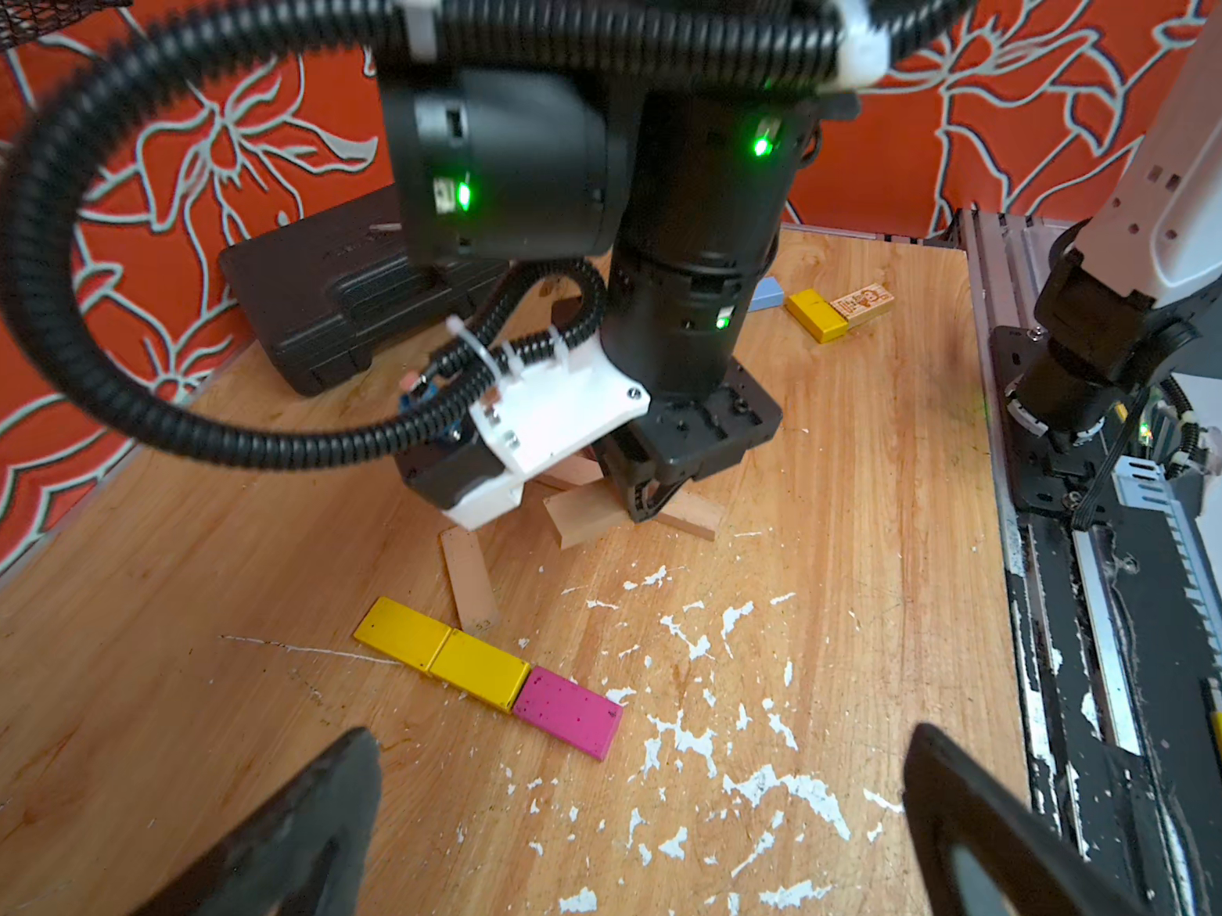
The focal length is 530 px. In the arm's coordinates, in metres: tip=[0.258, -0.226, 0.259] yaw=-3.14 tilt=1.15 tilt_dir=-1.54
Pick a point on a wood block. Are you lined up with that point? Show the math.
Wood block: at (489, 673)
Going straight down, the gripper lands at: (672, 856)
Error right in the image ≈ -0.112 m
Error up in the image ≈ 0.087 m
Image right, in the arm's axes = (cos(yaw), sin(yaw)) = (cos(-3.14), sin(-3.14)) = (-1.000, -0.002)
Image up, in the arm's axes = (-sin(yaw), cos(yaw)) = (0.002, -1.000)
Move = error right · image right + error up · image up = -0.112 · (-1.000, -0.002) + 0.087 · (0.002, -1.000) = (0.112, -0.087) m
New position = tip + move = (0.258, -0.226) + (0.112, -0.087) = (0.370, -0.313) m
Length of the move = √(0.112² + (-0.087)²) = 0.142 m
Lined up (within 0.02 m)? 0.142 ≥ 0.02, so no
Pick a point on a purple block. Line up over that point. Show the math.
Purple block: at (557, 705)
Going straight down, the gripper lands at: (672, 856)
Error right in the image ≈ -0.067 m
Error up in the image ≈ 0.069 m
Image right, in the arm's axes = (cos(yaw), sin(yaw)) = (cos(-3.14), sin(-3.14)) = (-1.000, -0.002)
Image up, in the arm's axes = (-sin(yaw), cos(yaw)) = (0.002, -1.000)
Move = error right · image right + error up · image up = -0.067 · (-1.000, -0.002) + 0.069 · (0.002, -1.000) = (0.067, -0.069) m
New position = tip + move = (0.258, -0.226) + (0.067, -0.069) = (0.325, -0.295) m
Length of the move = √(0.067² + (-0.069)²) = 0.096 m
Lined up already (within 0.02 m)? 0.096 ≥ 0.02, so no
